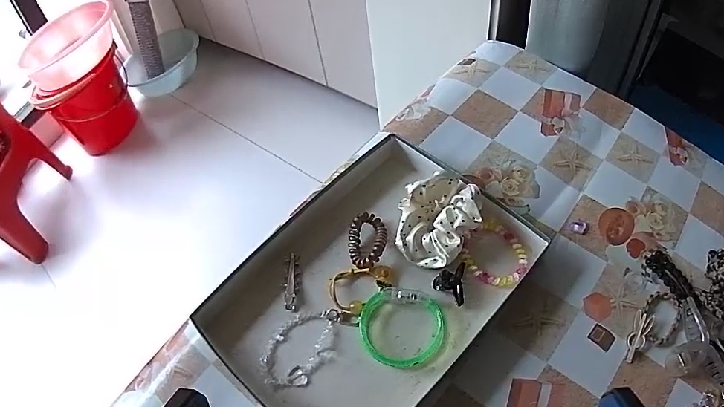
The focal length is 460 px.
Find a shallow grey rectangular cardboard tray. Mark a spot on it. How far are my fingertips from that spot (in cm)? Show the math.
Where the fingertips would meet: at (405, 389), depth ≈ 12.9 cm
Shallow grey rectangular cardboard tray: at (354, 401), depth ≈ 39.7 cm
Forward = object depth - fingertip depth = 39.7 - 12.9 = 26.8 cm
Right of the fingertips ≈ -4.4 cm
Down from the fingertips ≈ 8.8 cm
Distance = √(forward² + right² + down²) = √(26.8² + (-4.4)² + 8.8²) = 28.5 cm
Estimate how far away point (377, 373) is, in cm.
40.8
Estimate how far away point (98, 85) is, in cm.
115.1
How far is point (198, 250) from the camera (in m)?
1.157
